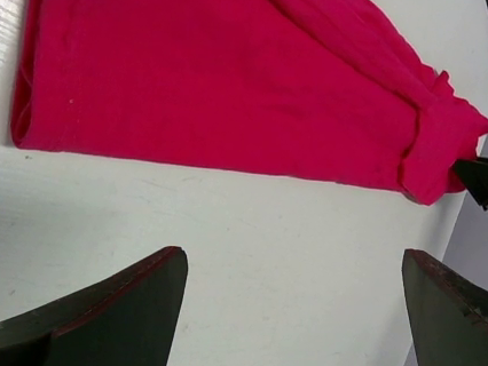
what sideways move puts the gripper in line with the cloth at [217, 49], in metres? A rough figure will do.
Roughly 0.05 metres to the left for the cloth at [217, 49].
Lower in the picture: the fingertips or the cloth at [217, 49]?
In the picture, the fingertips appear lower than the cloth at [217, 49].
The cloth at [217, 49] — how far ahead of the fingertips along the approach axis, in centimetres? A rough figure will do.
That'd be 17 centimetres.
